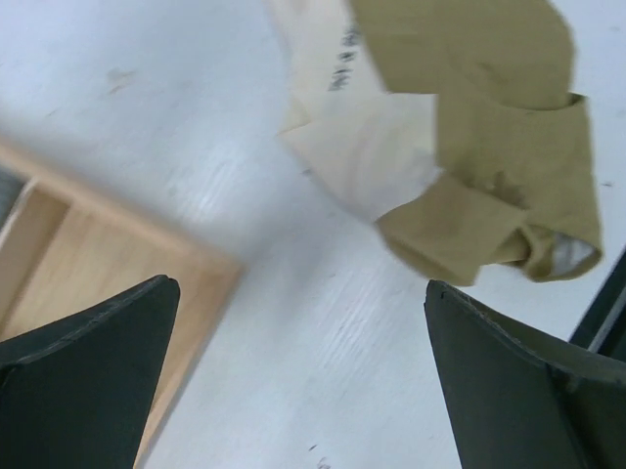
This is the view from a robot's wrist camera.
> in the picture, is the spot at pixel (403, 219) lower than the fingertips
No.
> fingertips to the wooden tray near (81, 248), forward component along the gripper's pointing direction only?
7.6 cm from the fingertips.
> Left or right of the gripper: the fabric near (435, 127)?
Should be right.
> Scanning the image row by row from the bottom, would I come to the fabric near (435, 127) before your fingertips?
No.
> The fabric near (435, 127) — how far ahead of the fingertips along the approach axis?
Around 15.4 cm to go.
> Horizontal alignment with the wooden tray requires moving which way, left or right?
Looks like left.
